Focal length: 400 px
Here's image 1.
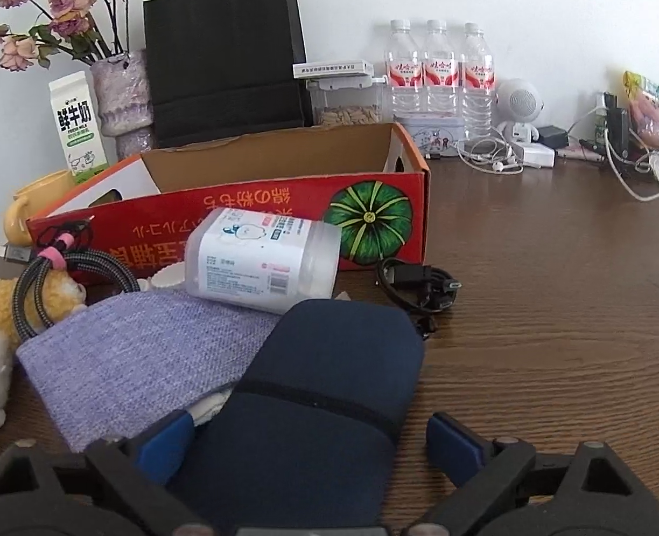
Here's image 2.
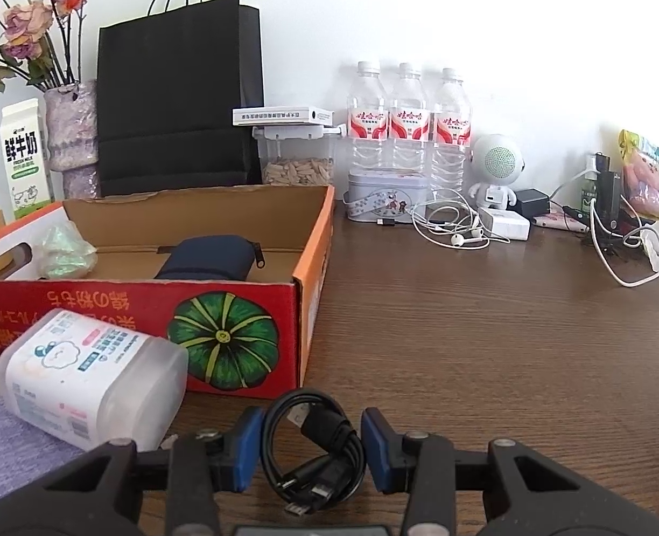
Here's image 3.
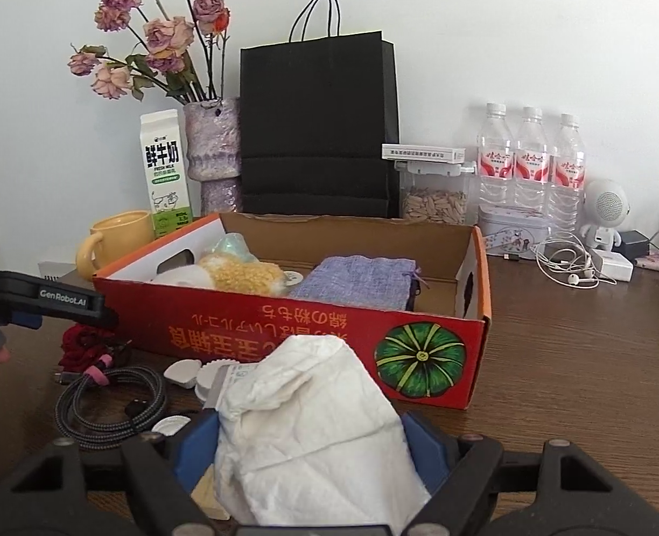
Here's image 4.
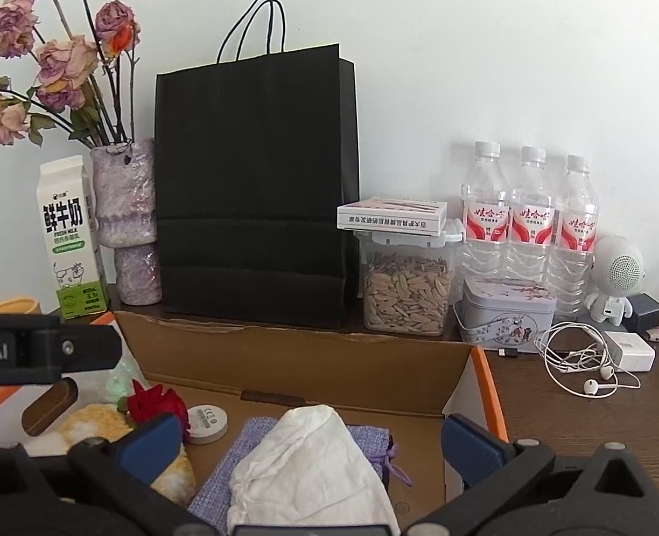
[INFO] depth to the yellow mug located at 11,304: 37 cm
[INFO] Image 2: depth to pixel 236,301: 18 cm
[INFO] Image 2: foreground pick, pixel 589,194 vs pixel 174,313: pixel 174,313
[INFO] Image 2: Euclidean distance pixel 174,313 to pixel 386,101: 49 cm
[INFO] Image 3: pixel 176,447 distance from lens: 9 cm
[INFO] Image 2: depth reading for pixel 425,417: 20 cm
